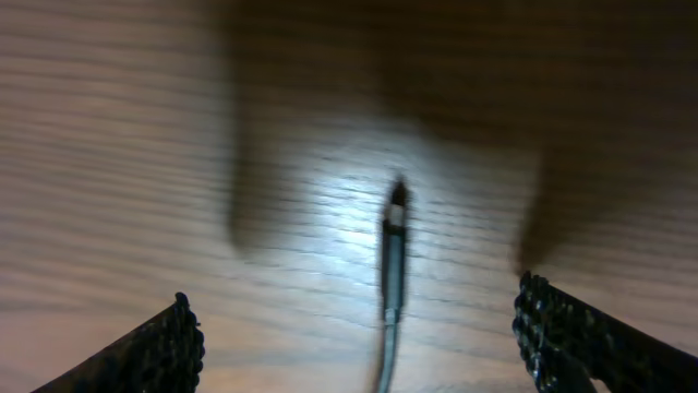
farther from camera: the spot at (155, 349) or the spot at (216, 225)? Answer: the spot at (216, 225)
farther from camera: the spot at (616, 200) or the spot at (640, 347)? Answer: the spot at (616, 200)
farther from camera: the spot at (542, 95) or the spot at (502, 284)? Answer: the spot at (502, 284)
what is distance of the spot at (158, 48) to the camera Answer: 9 centimetres
